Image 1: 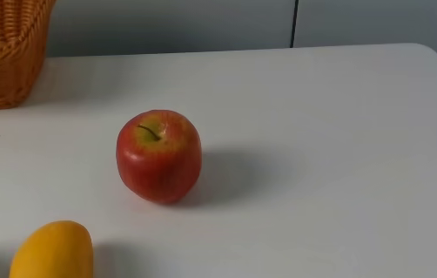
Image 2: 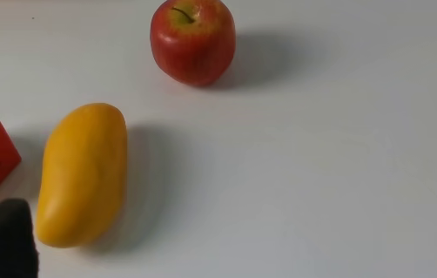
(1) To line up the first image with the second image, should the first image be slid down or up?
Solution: up
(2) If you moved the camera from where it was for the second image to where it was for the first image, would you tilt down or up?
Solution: up
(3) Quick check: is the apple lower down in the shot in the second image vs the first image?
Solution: no
